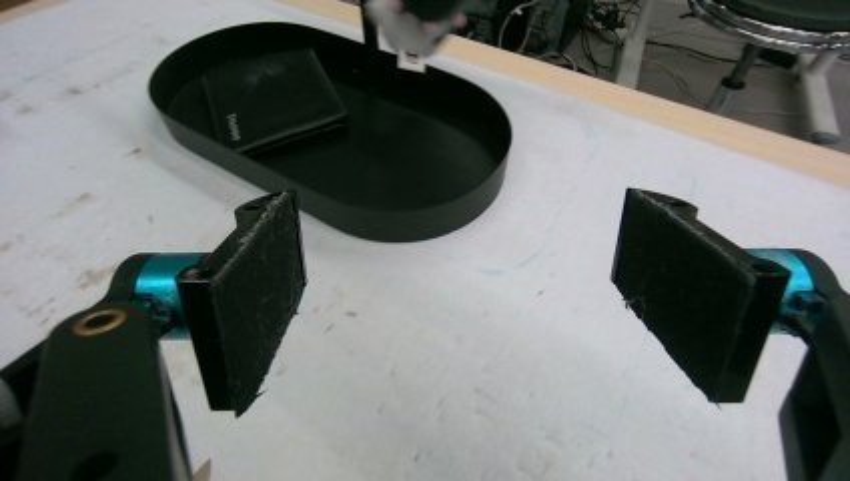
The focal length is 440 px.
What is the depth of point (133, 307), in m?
0.07
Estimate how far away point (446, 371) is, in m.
0.22
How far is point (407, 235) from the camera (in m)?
0.27
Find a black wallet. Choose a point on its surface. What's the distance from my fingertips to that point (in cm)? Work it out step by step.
Where the fingertips would meet: at (458, 265), depth ≈ 11.2 cm
Black wallet: at (273, 99), depth ≈ 34.2 cm
Forward = object depth - fingertip depth = 34.2 - 11.2 = 23.0 cm
Right of the fingertips ≈ -12.7 cm
Down from the fingertips ≈ -11.7 cm
Total distance = sqrt(forward^2 + right^2 + down^2) = sqrt(23.0^2 + (-12.7)^2 + (-11.7)^2) = 28.8 cm
